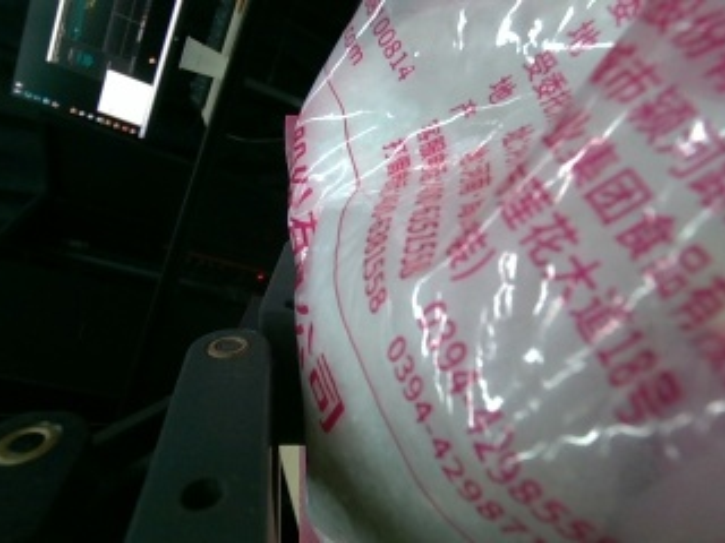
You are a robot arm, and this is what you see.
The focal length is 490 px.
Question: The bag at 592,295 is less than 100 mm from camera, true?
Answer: yes

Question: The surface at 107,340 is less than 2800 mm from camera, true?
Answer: yes

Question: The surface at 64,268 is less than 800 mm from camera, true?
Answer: no

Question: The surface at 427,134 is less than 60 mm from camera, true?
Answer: no

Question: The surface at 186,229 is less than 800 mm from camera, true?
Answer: no

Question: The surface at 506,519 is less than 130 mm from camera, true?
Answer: yes

